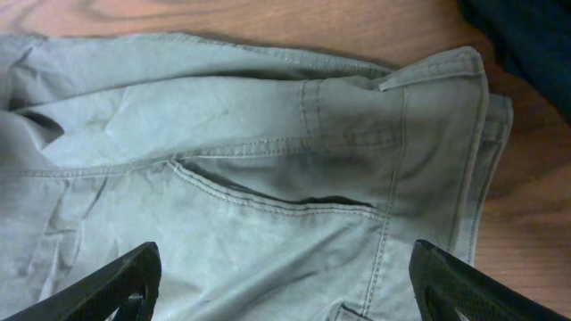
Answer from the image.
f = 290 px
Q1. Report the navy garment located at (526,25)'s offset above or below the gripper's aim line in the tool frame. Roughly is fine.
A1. 0.07 metres up.

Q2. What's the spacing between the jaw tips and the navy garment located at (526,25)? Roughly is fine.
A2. Around 0.19 metres.

